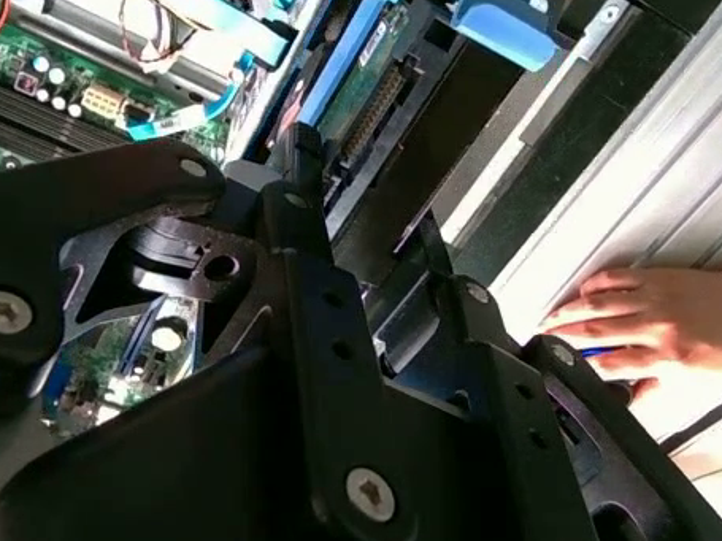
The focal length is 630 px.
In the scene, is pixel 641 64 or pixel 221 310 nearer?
pixel 221 310

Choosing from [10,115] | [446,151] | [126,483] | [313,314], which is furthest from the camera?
[10,115]

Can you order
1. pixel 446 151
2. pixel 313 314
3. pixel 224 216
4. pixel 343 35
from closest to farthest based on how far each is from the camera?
1. pixel 313 314
2. pixel 224 216
3. pixel 446 151
4. pixel 343 35

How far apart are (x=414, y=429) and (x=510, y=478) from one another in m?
0.01

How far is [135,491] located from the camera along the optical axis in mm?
61

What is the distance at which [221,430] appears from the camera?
7.2cm

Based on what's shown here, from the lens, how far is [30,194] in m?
0.08

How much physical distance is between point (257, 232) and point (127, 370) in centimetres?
37.0

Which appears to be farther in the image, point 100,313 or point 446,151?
point 446,151

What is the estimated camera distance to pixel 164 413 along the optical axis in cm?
7.0

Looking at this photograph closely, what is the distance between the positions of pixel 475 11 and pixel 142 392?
41.3 centimetres

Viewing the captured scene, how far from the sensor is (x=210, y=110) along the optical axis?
0.974ft

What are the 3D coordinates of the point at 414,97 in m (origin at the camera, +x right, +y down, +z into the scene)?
(0.011, -0.036, 0.131)

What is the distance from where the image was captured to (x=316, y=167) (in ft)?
0.45

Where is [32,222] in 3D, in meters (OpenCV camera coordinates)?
(-0.043, -0.006, 0.078)

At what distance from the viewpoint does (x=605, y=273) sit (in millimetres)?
456

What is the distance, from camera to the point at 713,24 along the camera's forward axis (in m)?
0.37

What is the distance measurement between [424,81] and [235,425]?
0.08 meters

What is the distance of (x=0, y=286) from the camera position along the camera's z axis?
6.8 centimetres

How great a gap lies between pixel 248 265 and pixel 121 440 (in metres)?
0.05

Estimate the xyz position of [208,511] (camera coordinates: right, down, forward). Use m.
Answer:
(-0.015, 0.024, 0.063)

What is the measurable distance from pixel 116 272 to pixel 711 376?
443 millimetres
